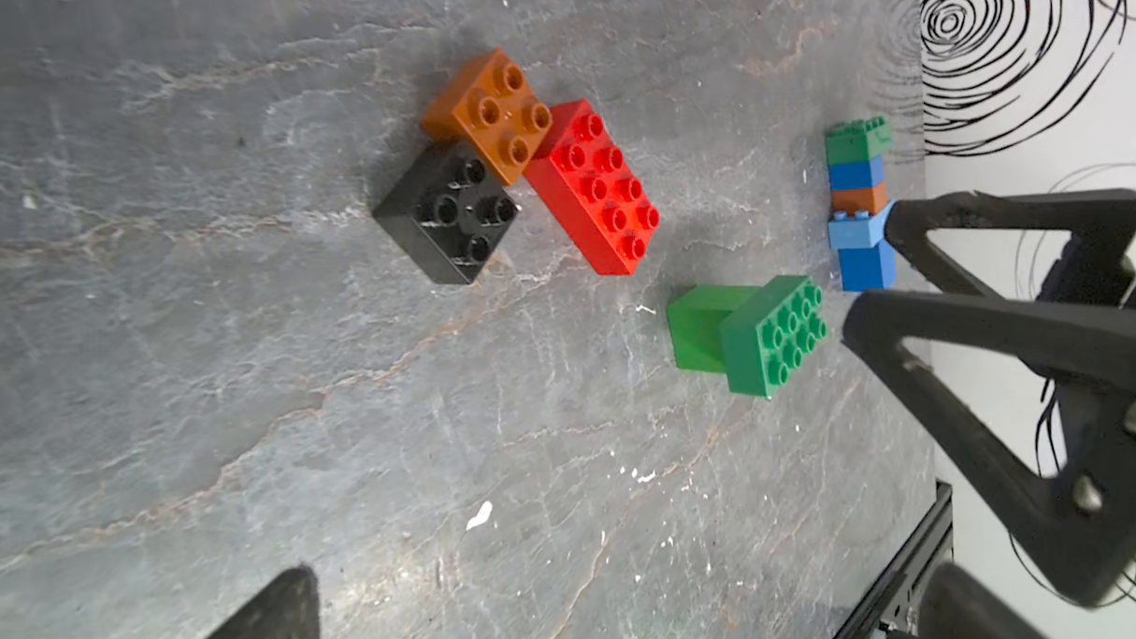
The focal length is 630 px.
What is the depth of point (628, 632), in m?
0.283
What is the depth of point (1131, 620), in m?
0.649
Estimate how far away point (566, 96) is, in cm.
26.2
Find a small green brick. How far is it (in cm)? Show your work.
Location: (773, 330)
Edge pixels: (742, 304), (799, 365)
Apparent span = √((799 - 742)² + (365 - 304)²) = 83 px
Physical span ≈ 3.6 cm
Depth = focal length · physical span / apparent span = 630 · 3.6 / 83 = 27.3 cm
